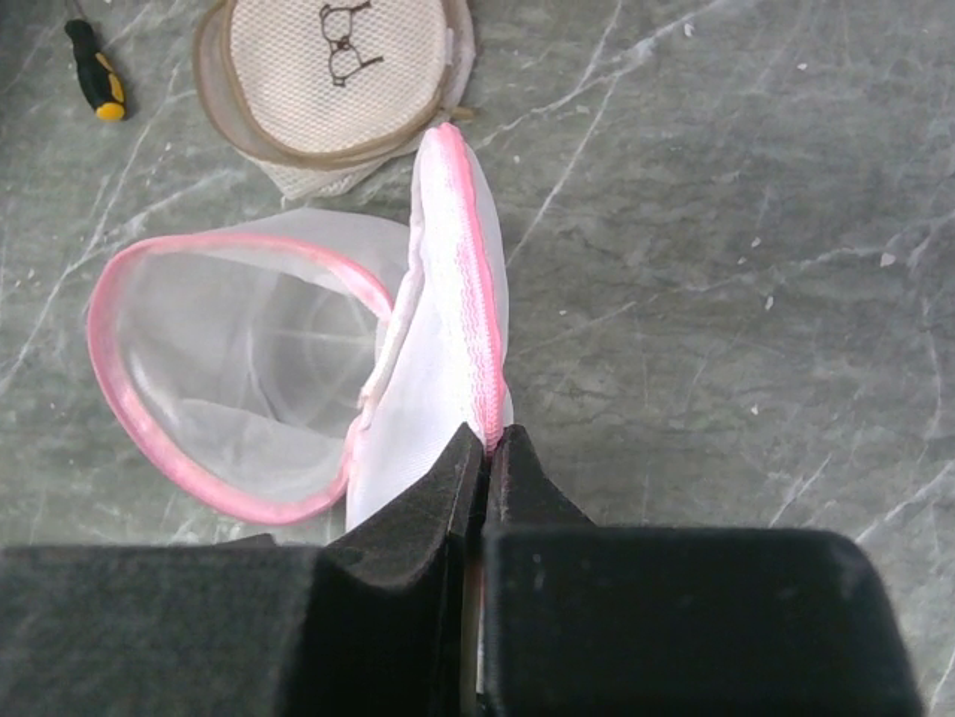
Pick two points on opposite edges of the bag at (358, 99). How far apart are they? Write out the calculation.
Physical size ≈ 17.1 cm
Edge pixels: (200, 99), (458, 99)
Size in the image = 458 - 200 = 258 px
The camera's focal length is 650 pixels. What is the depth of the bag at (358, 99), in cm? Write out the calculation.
Distance from the camera = focal length · physical size / size in the image = 650 · 17.1 / 258 = 43.1 cm
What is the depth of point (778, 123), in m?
0.41
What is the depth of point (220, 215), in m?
0.47
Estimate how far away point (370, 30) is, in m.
0.43
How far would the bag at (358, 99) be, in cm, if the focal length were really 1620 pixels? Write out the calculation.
Distance from the camera = focal length · physical size / size in the image = 1620 · 17.1 / 258 = 107.4 cm
